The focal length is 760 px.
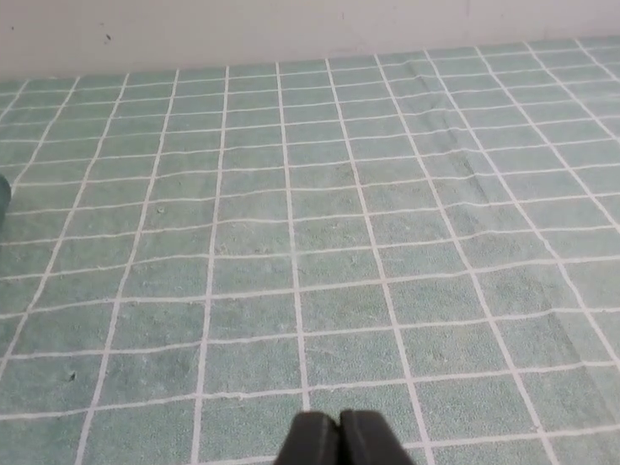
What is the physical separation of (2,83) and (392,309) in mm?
511

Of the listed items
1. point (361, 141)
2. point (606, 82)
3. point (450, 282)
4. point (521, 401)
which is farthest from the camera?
point (606, 82)

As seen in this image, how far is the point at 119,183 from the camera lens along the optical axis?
1.795 feet

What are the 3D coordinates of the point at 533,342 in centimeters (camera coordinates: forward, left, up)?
(37.2, -10.9, -5.4)

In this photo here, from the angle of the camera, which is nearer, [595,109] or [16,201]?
[16,201]

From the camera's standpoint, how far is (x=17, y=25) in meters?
0.73

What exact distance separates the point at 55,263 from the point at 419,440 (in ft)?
0.83

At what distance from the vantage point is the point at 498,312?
0.40 meters

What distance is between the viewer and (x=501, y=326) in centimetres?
38.4

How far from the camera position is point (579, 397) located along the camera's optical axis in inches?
13.34

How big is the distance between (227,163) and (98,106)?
0.18 m

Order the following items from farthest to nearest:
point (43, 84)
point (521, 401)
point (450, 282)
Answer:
point (43, 84) > point (450, 282) > point (521, 401)

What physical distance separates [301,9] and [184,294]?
392 mm

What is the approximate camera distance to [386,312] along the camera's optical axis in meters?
0.40

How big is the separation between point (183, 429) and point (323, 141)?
303 millimetres

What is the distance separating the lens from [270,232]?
477mm

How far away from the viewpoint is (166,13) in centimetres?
72.5

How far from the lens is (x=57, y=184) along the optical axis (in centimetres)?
55.0

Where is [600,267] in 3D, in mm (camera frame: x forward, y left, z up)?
(423, -160, -19)

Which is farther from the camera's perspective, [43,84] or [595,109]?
[43,84]

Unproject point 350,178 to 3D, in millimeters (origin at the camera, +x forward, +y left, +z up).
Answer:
(534, -28, 38)

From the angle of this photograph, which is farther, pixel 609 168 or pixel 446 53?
pixel 446 53

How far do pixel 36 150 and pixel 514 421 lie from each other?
17.04 inches
